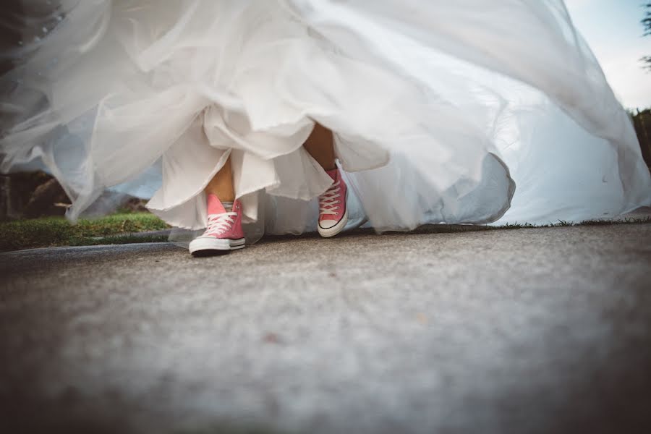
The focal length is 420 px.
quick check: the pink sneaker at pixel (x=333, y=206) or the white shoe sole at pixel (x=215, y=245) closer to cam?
I'd say the white shoe sole.
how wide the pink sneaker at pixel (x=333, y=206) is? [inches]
About 3.6 in, judging by the image.
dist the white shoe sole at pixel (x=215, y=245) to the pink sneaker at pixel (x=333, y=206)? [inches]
The distance is about 16.8 in.
